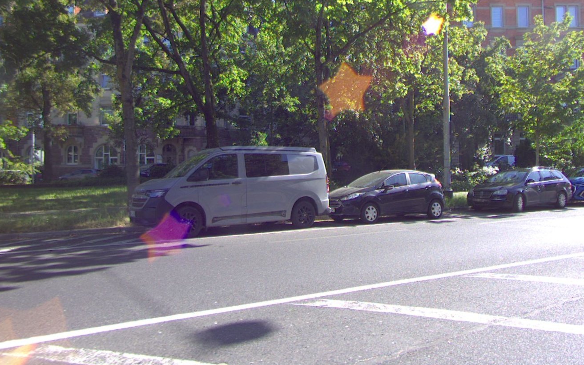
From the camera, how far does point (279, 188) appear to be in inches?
427

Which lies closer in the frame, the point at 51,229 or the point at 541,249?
the point at 541,249

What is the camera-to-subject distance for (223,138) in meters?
45.7

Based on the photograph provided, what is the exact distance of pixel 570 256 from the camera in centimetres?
695

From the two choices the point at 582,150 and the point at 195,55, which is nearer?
the point at 195,55

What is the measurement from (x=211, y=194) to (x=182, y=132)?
115ft

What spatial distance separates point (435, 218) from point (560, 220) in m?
3.07

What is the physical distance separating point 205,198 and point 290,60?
11.7 metres

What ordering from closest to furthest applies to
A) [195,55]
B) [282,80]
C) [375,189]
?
[375,189]
[195,55]
[282,80]

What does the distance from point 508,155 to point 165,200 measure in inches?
1331

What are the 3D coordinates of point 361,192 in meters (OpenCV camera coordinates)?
(1.92, 0.27, 12.24)

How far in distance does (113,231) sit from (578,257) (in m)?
9.36

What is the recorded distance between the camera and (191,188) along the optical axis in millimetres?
9608

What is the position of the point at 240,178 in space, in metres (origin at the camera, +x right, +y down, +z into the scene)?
(-1.21, -0.10, 10.29)

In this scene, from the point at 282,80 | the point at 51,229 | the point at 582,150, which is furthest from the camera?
the point at 582,150

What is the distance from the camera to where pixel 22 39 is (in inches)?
675

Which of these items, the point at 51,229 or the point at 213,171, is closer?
the point at 51,229

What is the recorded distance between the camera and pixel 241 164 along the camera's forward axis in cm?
1038

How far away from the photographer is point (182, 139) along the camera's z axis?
44.3 m

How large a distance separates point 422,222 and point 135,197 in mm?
7069

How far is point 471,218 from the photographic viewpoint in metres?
12.4

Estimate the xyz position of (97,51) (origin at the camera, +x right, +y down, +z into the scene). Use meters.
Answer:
(-8.31, -5.36, 18.08)

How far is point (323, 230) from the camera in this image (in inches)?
393
